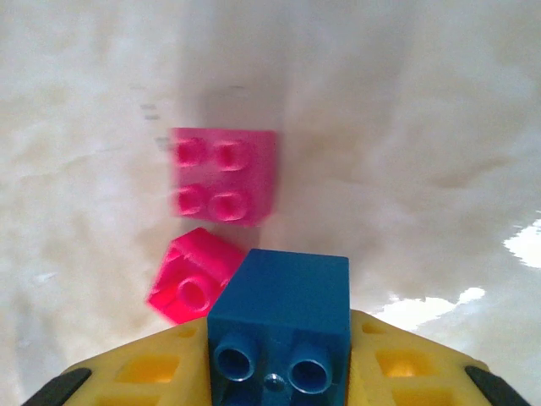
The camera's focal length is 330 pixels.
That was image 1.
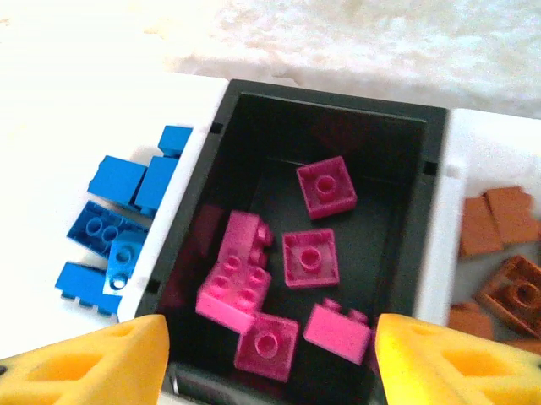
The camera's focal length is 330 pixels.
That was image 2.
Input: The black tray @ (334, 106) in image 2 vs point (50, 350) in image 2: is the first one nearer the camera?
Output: nope
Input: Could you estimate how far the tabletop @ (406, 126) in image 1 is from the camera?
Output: roughly 106mm
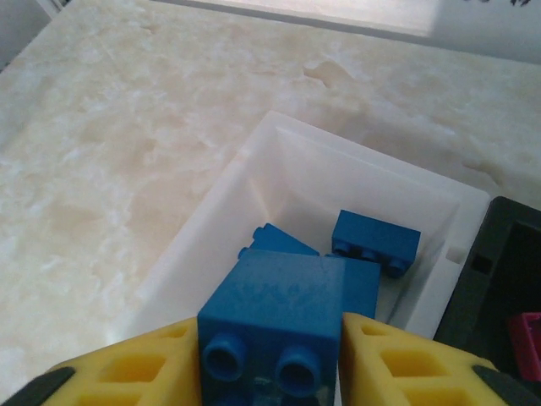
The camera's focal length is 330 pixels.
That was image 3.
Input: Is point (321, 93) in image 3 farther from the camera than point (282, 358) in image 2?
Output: yep
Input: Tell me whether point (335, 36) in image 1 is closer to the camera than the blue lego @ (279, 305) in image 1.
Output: nope
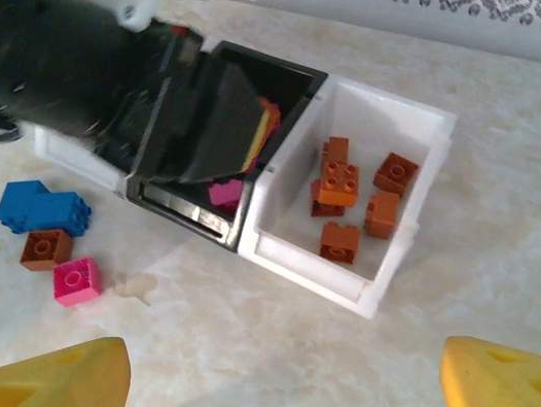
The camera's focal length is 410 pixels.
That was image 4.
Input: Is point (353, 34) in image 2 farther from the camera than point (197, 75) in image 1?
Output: yep
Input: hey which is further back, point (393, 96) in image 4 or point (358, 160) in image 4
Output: point (358, 160) in image 4
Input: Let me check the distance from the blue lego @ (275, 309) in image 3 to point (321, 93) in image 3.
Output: roughly 250mm
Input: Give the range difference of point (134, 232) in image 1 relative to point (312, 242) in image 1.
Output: roughly 27mm
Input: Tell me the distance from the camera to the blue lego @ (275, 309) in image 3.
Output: roughly 78mm
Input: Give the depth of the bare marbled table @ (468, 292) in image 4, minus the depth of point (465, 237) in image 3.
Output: 194mm
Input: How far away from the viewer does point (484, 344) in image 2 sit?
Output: roughly 71mm
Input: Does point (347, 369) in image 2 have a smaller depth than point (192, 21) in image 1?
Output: nope
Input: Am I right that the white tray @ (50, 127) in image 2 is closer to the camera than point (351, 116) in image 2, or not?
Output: nope
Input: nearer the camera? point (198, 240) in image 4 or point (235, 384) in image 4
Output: point (235, 384) in image 4
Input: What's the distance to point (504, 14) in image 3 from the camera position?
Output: roughly 261mm
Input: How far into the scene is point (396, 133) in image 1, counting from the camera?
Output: roughly 107mm
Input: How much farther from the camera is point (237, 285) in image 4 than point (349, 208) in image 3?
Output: 146mm
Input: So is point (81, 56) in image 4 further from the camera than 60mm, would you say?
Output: yep
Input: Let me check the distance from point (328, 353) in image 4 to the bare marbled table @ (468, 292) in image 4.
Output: roughly 130mm
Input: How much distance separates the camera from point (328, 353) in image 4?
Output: roughly 319mm
